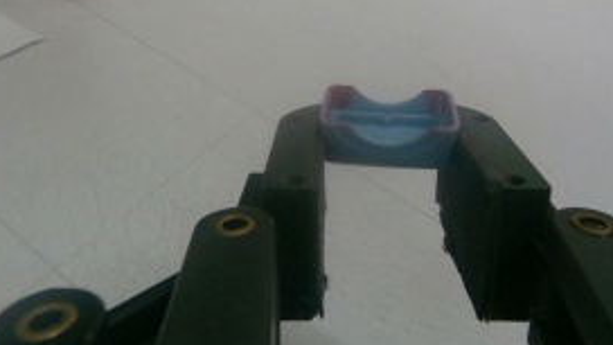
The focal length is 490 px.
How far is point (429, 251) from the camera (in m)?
0.170
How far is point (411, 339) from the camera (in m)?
0.146
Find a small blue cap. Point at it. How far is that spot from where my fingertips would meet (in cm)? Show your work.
Where the fingertips would meet: pixel (378, 147), depth ≈ 11.2 cm
Small blue cap: pixel (386, 125), depth ≈ 8.4 cm
Ahead = object depth − fingertip depth = 8.4 − 11.2 = -2.8 cm
Right of the fingertips ≈ -0.1 cm
Down from the fingertips ≈ -0.5 cm
Straight-line distance = √(ahead² + right² + down²) = √((-2.8)² + (-0.1)² + (-0.5)²) = 2.8 cm
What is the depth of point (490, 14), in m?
0.293
